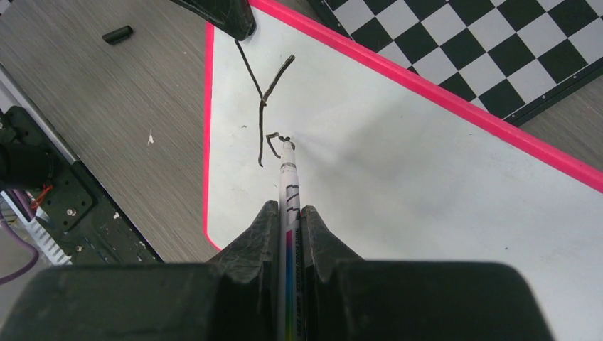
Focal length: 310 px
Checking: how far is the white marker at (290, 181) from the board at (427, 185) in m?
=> About 0.079 meters apart.
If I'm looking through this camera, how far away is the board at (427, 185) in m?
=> 0.171 meters.
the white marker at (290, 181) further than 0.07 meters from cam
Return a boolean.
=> True
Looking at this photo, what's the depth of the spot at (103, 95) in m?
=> I'd estimate 0.438 meters.
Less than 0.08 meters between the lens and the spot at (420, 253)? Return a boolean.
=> False
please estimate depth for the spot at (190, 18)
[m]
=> The spot at (190, 18) sits about 0.417 meters away.
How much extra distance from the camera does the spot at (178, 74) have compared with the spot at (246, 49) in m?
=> Just about 0.248 meters.
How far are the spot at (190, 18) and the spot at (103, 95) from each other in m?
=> Around 0.168 meters, point to point.
